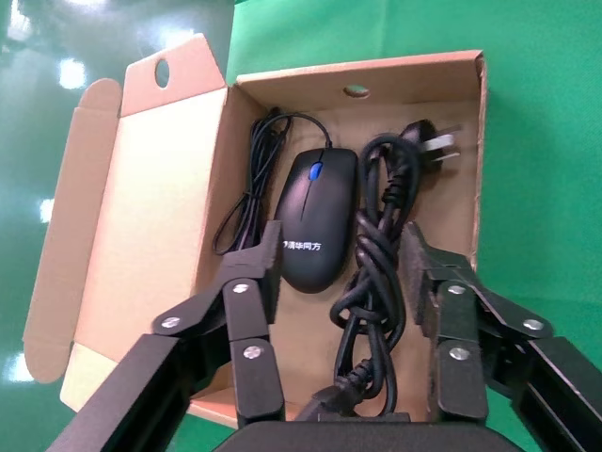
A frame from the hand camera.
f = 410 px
Between the point at (499, 375) and the point at (118, 409), the one that lies farther from the camera is the point at (499, 375).
Looking through the camera, the point at (368, 429) is about 69 mm away.
The camera's distance to the point at (120, 328) comes out to 360 mm.
In camera coordinates, the point at (21, 218) has a depth of 460 mm.
The distance from the camera to the point at (545, 355) is 91 mm.
Along the camera's viewing axis, the point at (113, 137) is 411 mm out.
The distance from the point at (21, 218) to the point at (368, 429) is 506 mm.
Measured in 3D, the distance from the point at (545, 355) to the point at (113, 137) is 417 mm.
